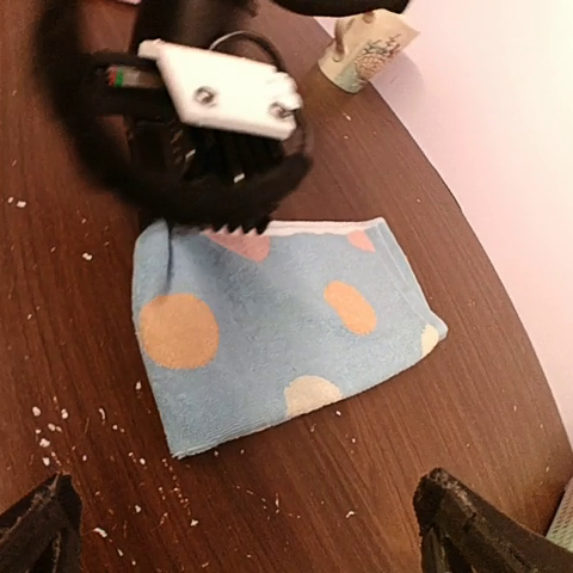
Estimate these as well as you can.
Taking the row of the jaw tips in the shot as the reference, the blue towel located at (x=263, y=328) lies above it.
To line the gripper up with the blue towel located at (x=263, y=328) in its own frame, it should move 1.0 cm to the right and 3.8 cm down.
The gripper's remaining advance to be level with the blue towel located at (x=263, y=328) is 15.4 cm.
